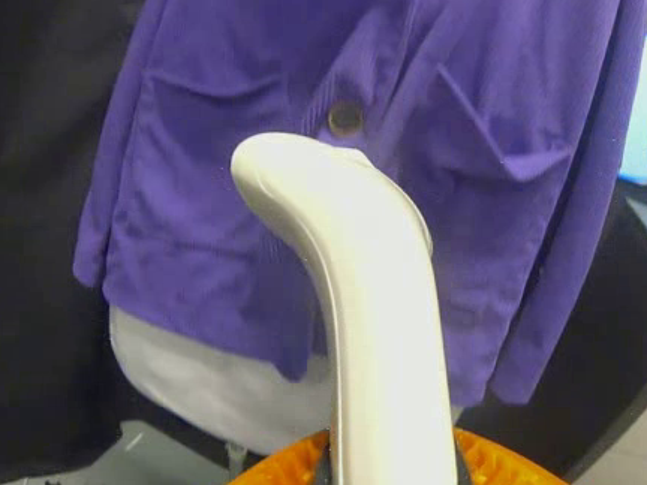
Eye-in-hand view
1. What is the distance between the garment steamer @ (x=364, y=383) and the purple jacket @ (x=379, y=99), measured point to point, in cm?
21.2
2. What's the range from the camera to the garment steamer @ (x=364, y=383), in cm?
11.3
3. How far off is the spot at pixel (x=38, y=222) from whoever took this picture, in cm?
81.8
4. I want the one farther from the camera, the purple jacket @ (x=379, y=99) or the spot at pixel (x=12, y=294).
spot at pixel (x=12, y=294)
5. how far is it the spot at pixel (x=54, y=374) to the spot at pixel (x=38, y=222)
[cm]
42.3
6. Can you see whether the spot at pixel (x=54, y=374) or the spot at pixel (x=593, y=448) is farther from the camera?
spot at pixel (x=54, y=374)
